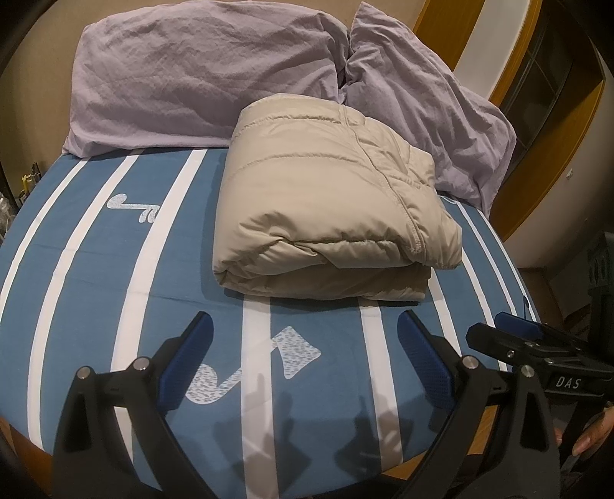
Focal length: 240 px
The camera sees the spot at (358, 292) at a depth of 0.250 m.
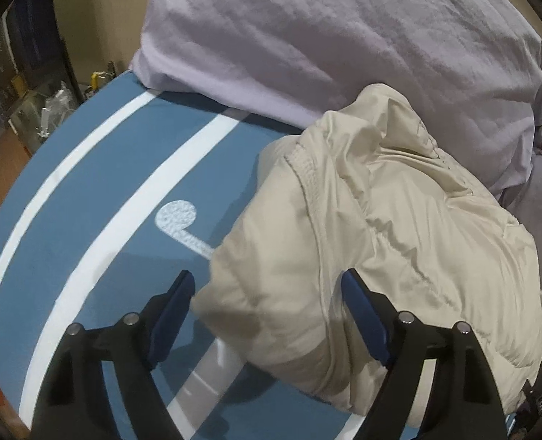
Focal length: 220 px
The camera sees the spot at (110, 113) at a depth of 0.214 m.
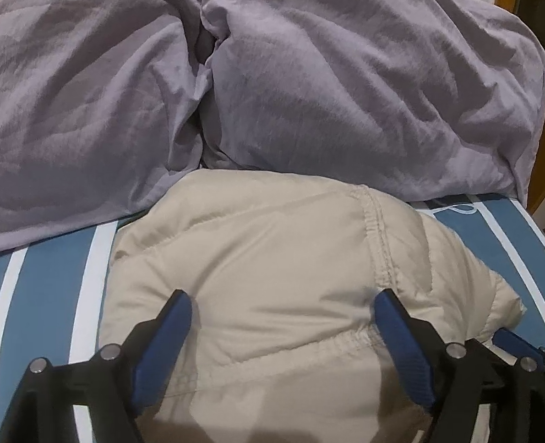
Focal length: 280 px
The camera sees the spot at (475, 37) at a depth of 0.231 m.
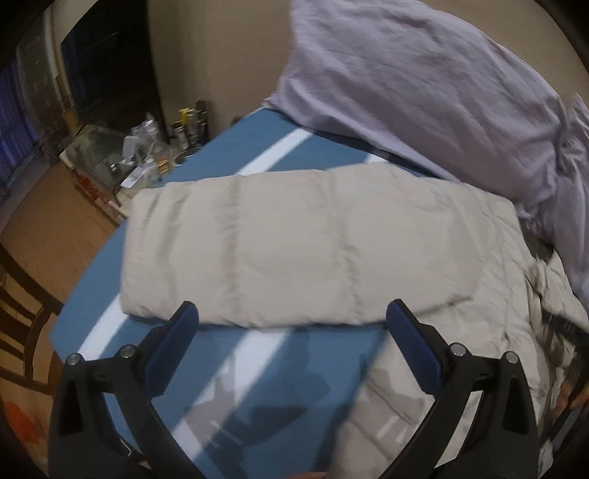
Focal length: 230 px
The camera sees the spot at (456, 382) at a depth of 0.047 m.
